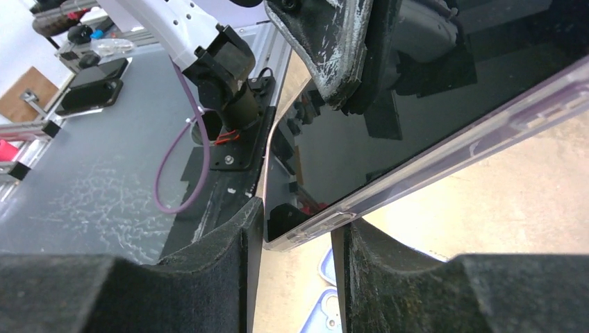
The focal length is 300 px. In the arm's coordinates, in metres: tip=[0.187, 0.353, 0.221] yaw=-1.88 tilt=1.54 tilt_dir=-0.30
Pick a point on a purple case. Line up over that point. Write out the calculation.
Purple case: at (324, 320)
Spot straight below the gripper: (296, 202)
Gap right in the picture ≈ -0.033 m, after correcting for the viewing angle (in raw pixels, the point is right of the landing spot)
Gap up in the picture ≈ -0.017 m
Picture right, in the arm's axes = (cos(yaw), sin(yaw)) = (cos(-1.88), sin(-1.88)) = (-0.304, -0.953)
Picture up, in the arm's axes = (-sin(yaw), cos(yaw)) = (0.953, -0.304)
Move = gap right × picture right + gap up × picture up = -0.033 × (-0.304, -0.953) + (-0.017) × (0.953, -0.304) = (-0.006, 0.037) m
Target = tip + move = (0.187, 0.353) + (-0.006, 0.037) = (0.181, 0.390) m
Length of the move = √((-0.006)² + 0.037²) = 0.037 m
Lined up before the move (within 0.02 m)? 0.037 ≥ 0.02, so no
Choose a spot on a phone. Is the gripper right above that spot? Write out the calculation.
Phone: at (344, 166)
Spot straight below the gripper: (296, 202)
Gap right in the picture ≈ 0.030 m
Gap up in the picture ≈ -0.018 m, after correcting for the viewing angle (in raw pixels, the point is above the landing spot)
Picture right, in the arm's axes = (cos(yaw), sin(yaw)) = (cos(-1.88), sin(-1.88)) = (-0.304, -0.953)
Picture up, in the arm's axes = (-sin(yaw), cos(yaw)) = (0.953, -0.304)
Move = gap right × picture right + gap up × picture up = 0.030 × (-0.304, -0.953) + (-0.018) × (0.953, -0.304) = (-0.026, -0.023) m
Target = tip + move = (0.187, 0.353) + (-0.026, -0.023) = (0.161, 0.330) m
Length of the move = √((-0.026)² + (-0.023)²) = 0.035 m
Lined up (within 0.02 m)? 0.035 ≥ 0.02, so no
